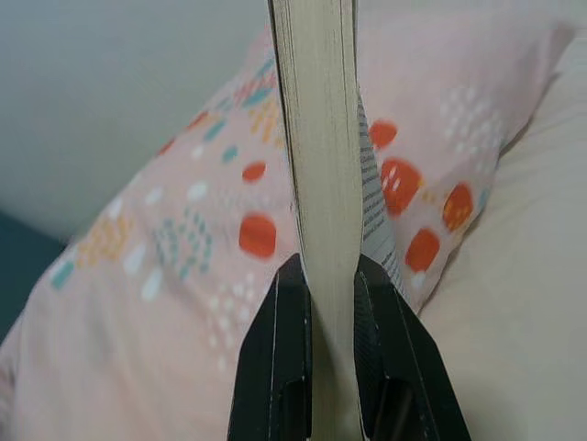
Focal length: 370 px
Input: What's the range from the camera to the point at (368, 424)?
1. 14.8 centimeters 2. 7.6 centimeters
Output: 2
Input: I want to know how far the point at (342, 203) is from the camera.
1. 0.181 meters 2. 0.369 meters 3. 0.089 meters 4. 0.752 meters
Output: 3
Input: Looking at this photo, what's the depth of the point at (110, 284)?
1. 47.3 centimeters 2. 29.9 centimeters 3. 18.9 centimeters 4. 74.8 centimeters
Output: 2
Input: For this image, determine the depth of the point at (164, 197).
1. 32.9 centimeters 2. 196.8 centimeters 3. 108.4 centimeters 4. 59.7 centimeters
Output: 1
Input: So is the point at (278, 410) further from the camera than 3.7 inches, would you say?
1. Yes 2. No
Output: 2
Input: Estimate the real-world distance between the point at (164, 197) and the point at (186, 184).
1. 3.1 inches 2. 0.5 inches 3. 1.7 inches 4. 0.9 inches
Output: 4
